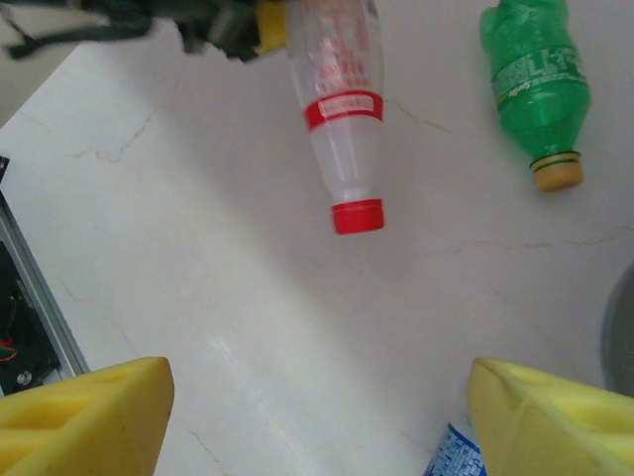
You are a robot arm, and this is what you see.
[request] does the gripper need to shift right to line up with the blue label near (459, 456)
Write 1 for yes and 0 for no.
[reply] 1
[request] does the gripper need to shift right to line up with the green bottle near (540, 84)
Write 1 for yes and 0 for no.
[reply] 1
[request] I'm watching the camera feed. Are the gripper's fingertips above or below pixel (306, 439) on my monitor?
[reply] above
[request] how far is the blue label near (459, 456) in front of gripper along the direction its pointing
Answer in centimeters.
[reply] 8 centimeters
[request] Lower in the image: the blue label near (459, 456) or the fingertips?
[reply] the blue label near (459, 456)
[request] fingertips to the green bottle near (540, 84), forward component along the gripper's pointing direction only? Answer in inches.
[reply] 9 inches
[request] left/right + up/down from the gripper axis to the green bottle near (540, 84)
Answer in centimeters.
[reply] right by 15 centimeters / up by 5 centimeters
